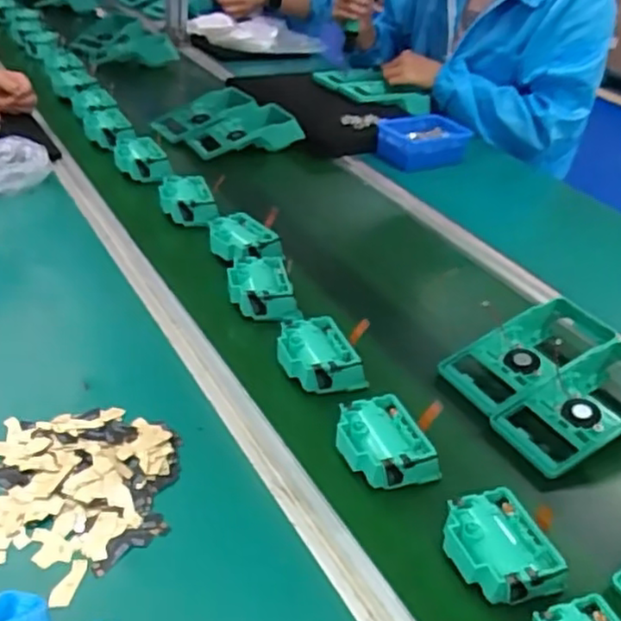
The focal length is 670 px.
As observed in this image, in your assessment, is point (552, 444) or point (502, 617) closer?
point (502, 617)

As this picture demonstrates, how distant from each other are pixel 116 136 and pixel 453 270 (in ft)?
1.803

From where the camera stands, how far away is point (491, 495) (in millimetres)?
517

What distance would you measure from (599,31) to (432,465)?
3.447 feet

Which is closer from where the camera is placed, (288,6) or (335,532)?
(335,532)

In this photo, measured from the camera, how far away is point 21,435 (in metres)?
0.539

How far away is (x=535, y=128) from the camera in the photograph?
1.326 m

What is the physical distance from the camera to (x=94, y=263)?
75.3 centimetres

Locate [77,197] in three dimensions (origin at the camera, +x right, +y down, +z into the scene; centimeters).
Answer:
(-31.7, -14.9, 88.5)

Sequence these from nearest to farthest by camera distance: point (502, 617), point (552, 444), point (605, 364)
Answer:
point (502, 617), point (552, 444), point (605, 364)

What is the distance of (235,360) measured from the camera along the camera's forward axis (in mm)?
711

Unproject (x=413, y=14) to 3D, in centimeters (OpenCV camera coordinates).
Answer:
(21.0, -62.2, 148.6)

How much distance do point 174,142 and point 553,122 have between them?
69.8cm

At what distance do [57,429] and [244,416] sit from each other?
0.543 ft

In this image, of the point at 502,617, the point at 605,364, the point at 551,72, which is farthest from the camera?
the point at 551,72

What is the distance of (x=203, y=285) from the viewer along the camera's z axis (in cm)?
77.8

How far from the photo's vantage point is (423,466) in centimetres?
54.8

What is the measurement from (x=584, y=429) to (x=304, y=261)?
375 mm

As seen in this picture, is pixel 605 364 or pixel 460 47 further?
pixel 460 47

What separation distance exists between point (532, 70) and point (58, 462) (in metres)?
1.155

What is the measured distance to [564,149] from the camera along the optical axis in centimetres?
143.3

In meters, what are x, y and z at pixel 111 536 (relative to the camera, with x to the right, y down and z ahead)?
(-0.147, 0.167, 0.470)

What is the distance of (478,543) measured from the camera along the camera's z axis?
48.5 centimetres
